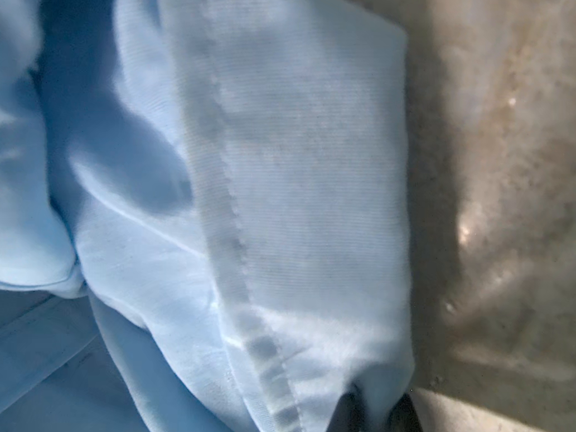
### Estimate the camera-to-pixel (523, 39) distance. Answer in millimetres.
Along the camera's viewing axis, pixel (523, 39) is 44 mm out.

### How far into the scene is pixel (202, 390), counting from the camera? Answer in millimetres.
Pixel (202, 390) sits 142 mm from the camera.

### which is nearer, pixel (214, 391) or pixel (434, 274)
Looking at pixel (214, 391) and pixel (434, 274), the camera sits closer to pixel (434, 274).

